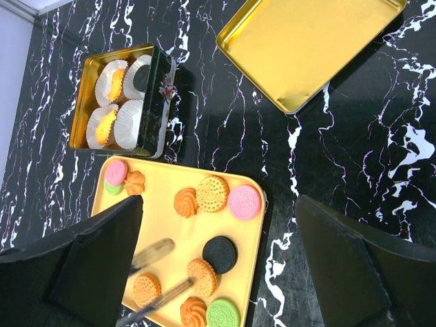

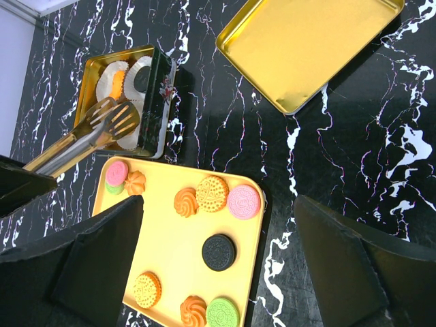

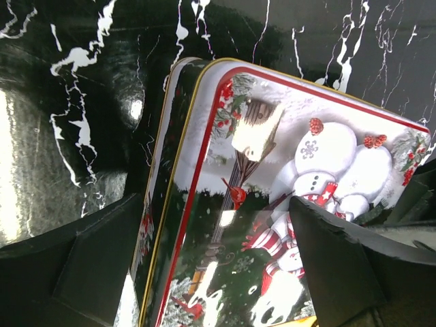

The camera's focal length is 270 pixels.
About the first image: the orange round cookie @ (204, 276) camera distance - 333 millimeters.
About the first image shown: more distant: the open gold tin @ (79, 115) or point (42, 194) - Point (42, 194).
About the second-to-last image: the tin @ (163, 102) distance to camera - 419 millimeters.
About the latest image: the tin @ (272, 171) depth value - 135 millimeters.
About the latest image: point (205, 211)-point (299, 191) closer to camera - Point (205, 211).
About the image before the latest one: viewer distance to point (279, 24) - 361 millimeters.
